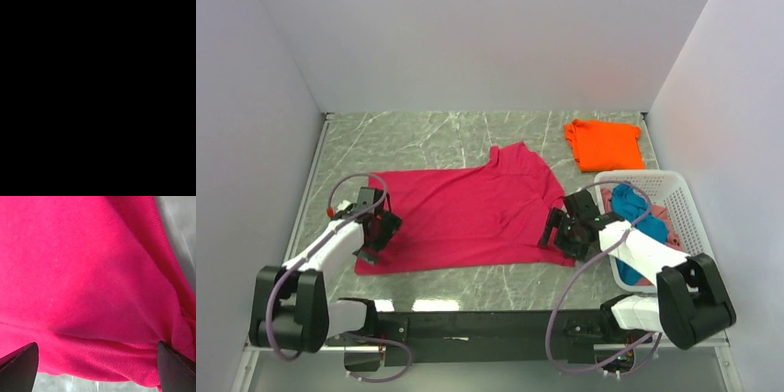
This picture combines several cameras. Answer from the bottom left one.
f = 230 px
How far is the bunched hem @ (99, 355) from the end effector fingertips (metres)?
0.009 metres
